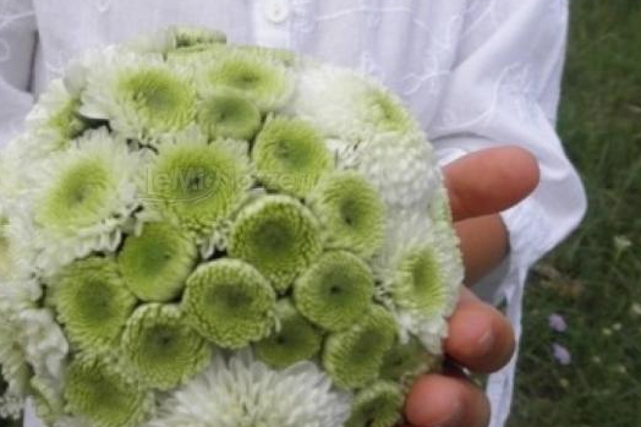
<question>Camera distance of the green chrysanthemum seen at column 83, row 198? Roughly is fine.</question>
<answer>596 mm.</answer>
<question>How much distance separates the camera from the bouquet seen at column 213, row 266? Roughly is fine.</question>
<answer>584 mm.</answer>
<question>depth of the spot at column 10, row 307
Roughly is fine.</question>
<answer>608 mm.</answer>
<question>distance the green chrysanthemum seen at column 83, row 198 and the bouquet seen at column 213, row 266
Roughly is fine.</question>
<answer>54 mm.</answer>
<question>What is the depth value of the spot at column 198, row 186? Roughly is fine.</question>
<answer>589 mm.</answer>
<question>What depth does the camera see the spot at column 360, row 209 at? Roughly is fine.</question>
<answer>605 mm.</answer>
